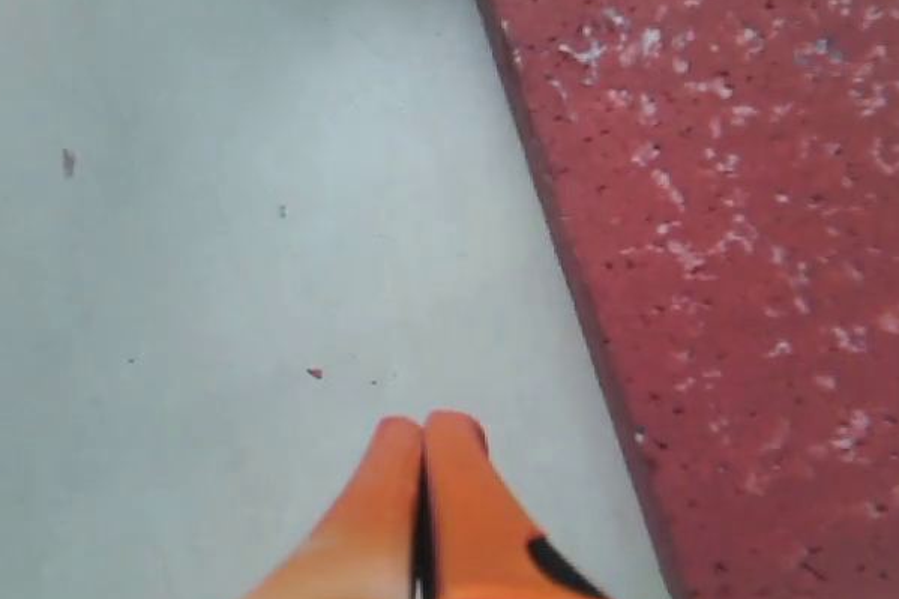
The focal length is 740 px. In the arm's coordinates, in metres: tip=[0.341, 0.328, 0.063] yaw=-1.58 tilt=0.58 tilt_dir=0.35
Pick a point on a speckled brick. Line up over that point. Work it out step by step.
Speckled brick: pixel (734, 388)
Spot straight below the gripper: (487, 448)
Error right in the image: about 0.053 m
Error up in the image: about 0.014 m
Image right, in the arm's axes = (cos(yaw), sin(yaw)) = (cos(-1.58), sin(-1.58)) = (-0.009, -1.000)
Image up, in the arm's axes = (-sin(yaw), cos(yaw)) = (1.000, -0.009)
Move = error right * image right + error up * image up = 0.053 * (-0.009, -1.000) + 0.014 * (1.000, -0.009) = (0.014, -0.053) m
New position = tip + move = (0.341, 0.328) + (0.014, -0.053) = (0.355, 0.275) m
Length of the move = sqrt(0.014^2 + (-0.053)^2) = 0.055 m
Lined up already (within 0.02 m)? 0.055 >= 0.02, so no
